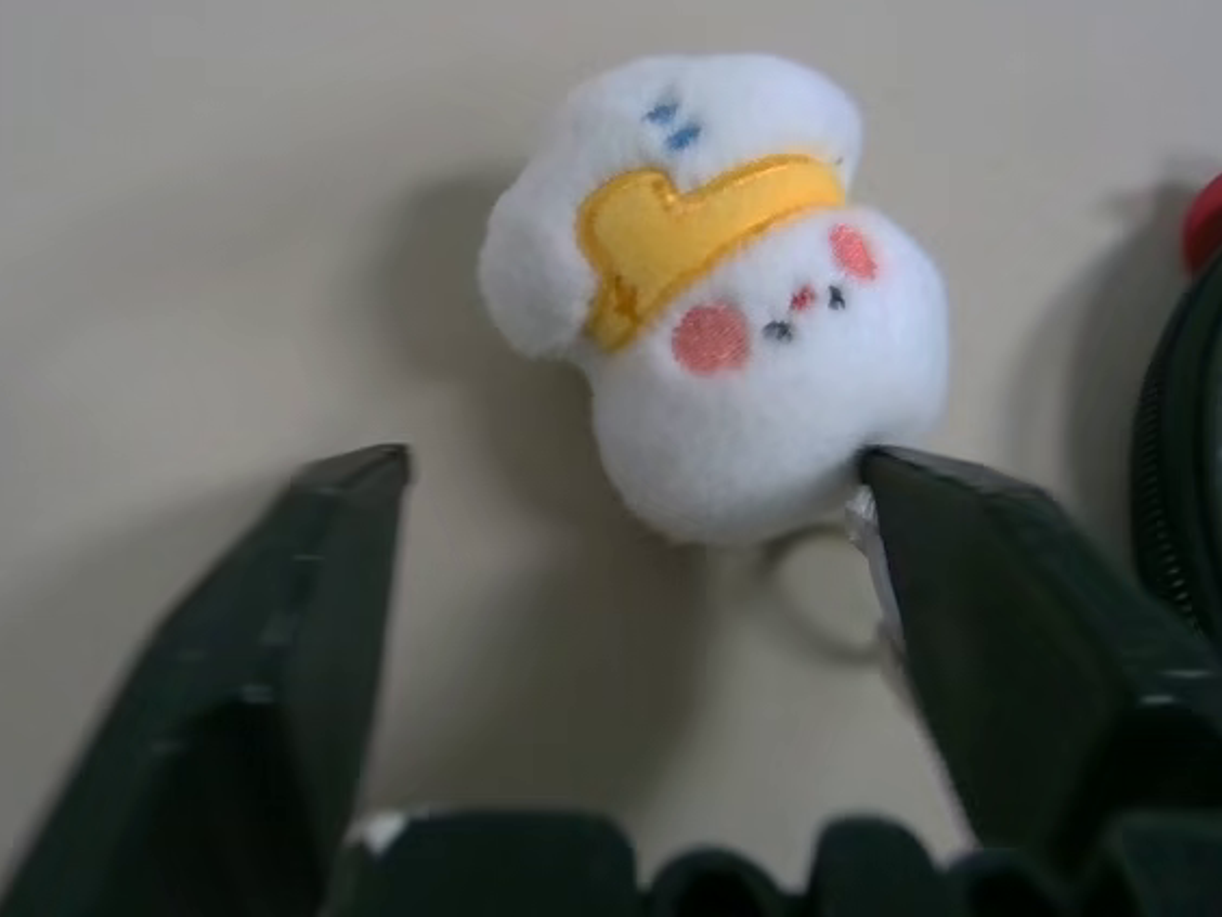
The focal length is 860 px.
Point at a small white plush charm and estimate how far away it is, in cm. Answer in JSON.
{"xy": [731, 287], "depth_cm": 10.0}
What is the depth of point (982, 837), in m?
0.076
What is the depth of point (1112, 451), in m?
0.138
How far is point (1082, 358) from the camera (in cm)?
14.4
